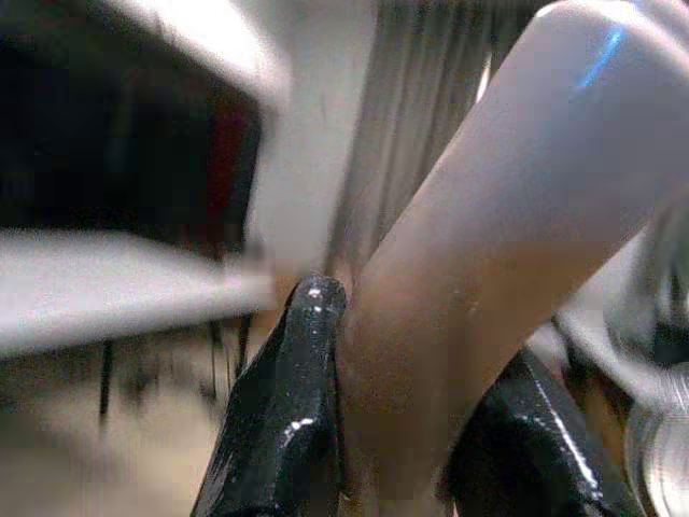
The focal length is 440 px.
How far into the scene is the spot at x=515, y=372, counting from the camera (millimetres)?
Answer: 60 millimetres
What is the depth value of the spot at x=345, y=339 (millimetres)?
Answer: 64 millimetres
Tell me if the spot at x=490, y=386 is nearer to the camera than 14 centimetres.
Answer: yes
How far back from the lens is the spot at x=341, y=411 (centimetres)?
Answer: 6.3 centimetres
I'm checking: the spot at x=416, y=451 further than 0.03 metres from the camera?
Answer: yes
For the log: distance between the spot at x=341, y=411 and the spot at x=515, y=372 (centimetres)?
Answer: 2.5 centimetres
